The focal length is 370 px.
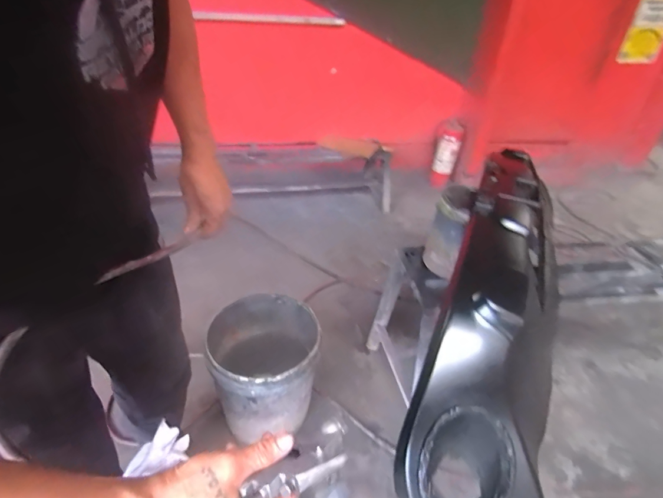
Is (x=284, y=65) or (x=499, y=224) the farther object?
(x=284, y=65)

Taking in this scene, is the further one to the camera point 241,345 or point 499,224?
point 241,345

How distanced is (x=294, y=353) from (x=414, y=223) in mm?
1198

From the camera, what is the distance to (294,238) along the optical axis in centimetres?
185.4

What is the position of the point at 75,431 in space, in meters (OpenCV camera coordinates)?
(-0.357, 0.254, 0.512)

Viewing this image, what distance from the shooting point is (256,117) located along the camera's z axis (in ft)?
8.007

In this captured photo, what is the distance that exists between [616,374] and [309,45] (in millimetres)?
2282

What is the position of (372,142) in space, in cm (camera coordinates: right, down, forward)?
(27.0, -69.6, 240.2)

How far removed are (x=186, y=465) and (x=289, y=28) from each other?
245.8cm

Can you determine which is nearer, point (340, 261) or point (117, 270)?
point (117, 270)

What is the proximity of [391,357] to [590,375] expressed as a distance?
788 mm

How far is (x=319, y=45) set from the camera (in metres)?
2.250

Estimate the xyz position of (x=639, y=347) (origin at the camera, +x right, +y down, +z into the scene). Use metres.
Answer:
(1.240, 0.396, 1.479)

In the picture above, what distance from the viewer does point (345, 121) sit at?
7.793 ft

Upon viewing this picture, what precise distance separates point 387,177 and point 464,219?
52.73 inches

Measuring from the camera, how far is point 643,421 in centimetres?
121.6

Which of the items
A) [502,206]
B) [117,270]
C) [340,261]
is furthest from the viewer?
[340,261]

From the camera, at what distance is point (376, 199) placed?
225.2cm

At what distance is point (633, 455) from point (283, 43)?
254.8 cm

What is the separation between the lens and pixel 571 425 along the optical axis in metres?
1.175

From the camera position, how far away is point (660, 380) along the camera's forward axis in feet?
4.498

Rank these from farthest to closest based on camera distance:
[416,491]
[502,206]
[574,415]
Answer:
[574,415] > [502,206] > [416,491]

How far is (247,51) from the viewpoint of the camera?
2.302m
